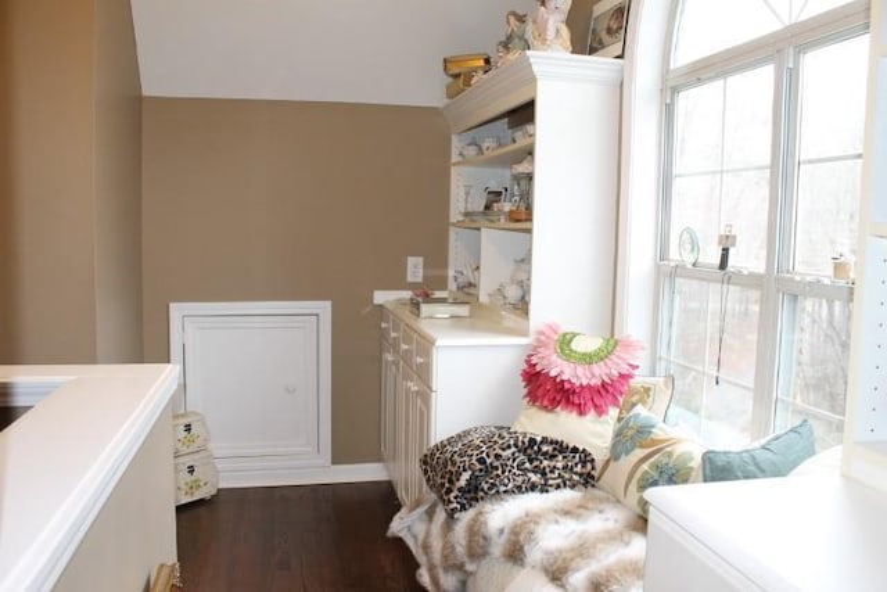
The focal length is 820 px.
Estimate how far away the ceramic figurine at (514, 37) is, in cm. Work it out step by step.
Endpoints: (514, 10), (497, 65)
Physical size ≈ 22.5 cm
Apparent size = sqrt((514 - 497)^2 + (65 - 10)^2) = 58 px
Depth = focal length * physical size / apparent size = 820 * 22.5 / 58 = 318.1 cm
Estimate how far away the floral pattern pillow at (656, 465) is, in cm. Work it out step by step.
Endpoints: (616, 425), (702, 480)
Physical size ≈ 26.9 cm
Apparent size = sqrt((702 - 616)^2 + (480 - 425)^2) = 102 px
Depth = focal length * physical size / apparent size = 820 * 26.9 / 102 = 216.3 cm
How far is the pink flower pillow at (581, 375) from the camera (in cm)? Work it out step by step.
Endpoints: (524, 358), (634, 378)
Physical size ≈ 35.2 cm
Apparent size = sqrt((634 - 524)^2 + (378 - 358)^2) = 112 px
Depth = focal length * physical size / apparent size = 820 * 35.2 / 112 = 257.7 cm
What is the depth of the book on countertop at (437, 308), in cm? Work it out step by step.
Endpoints: (412, 306), (470, 308)
Physical size ≈ 24.9 cm
Apparent size = sqrt((470 - 412)^2 + (308 - 306)^2) = 58 px
Depth = focal length * physical size / apparent size = 820 * 24.9 / 58 = 352.0 cm
